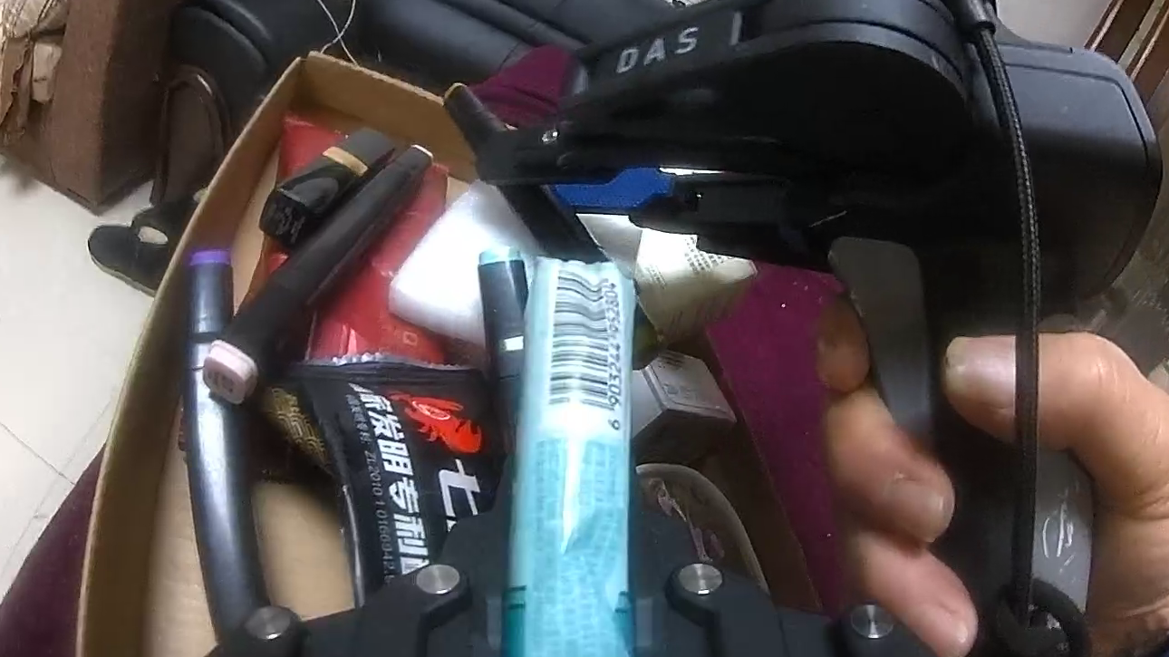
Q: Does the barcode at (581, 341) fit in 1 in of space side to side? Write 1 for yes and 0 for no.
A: 1
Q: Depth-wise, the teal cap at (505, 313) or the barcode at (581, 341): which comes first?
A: barcode
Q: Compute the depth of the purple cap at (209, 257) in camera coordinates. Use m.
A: 0.126
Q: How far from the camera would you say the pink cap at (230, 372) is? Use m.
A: 0.102
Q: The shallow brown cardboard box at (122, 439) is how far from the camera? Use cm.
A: 8.7
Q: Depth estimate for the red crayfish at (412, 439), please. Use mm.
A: 117
